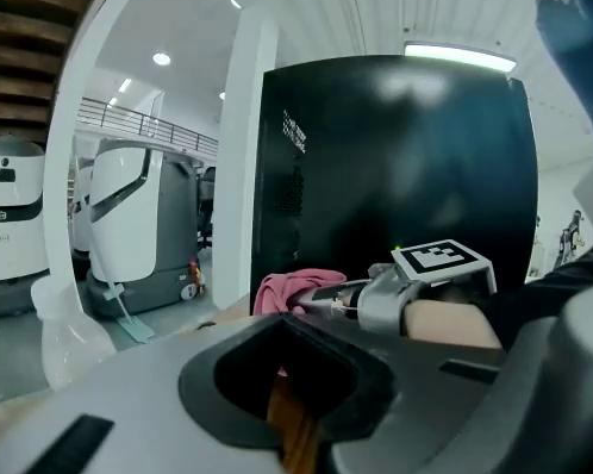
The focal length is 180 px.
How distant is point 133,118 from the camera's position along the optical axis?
3.500m

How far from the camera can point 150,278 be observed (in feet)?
2.930

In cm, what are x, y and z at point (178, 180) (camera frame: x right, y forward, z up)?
(-76.3, 98.0, 36.2)

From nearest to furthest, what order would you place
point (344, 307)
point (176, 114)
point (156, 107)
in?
point (344, 307)
point (156, 107)
point (176, 114)

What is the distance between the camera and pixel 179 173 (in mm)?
977

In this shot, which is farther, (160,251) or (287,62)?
(287,62)

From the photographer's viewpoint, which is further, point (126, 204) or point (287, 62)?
point (287, 62)

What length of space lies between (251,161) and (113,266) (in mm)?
1004

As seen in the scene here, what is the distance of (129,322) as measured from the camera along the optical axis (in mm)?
728

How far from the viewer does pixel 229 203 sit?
1.011 metres

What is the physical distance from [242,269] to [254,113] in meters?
0.943

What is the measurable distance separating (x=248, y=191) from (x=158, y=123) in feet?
21.951

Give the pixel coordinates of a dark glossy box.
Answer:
[393, 176]

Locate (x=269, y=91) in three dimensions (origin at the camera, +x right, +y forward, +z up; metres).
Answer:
(-0.035, 0.215, 0.215)

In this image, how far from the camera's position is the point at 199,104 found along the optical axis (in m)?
5.163

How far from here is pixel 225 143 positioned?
0.970 meters

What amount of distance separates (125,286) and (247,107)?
127.3 cm

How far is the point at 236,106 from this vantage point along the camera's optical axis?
0.904 m
